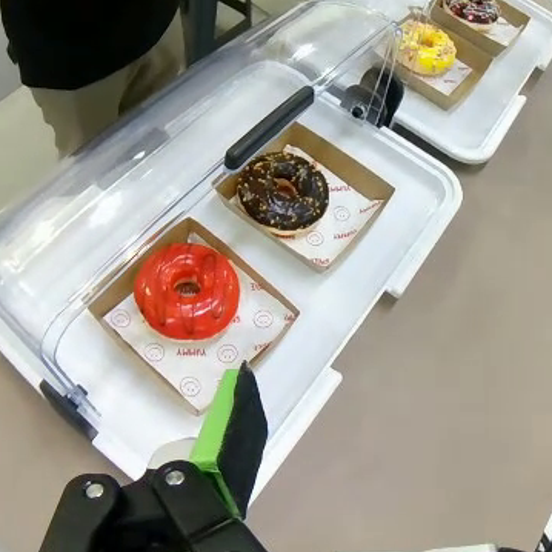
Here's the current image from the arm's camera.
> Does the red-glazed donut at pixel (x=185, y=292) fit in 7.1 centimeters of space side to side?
No.
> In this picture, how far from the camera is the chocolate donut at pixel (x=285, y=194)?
59 centimeters.
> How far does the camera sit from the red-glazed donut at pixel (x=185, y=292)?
49 centimeters.
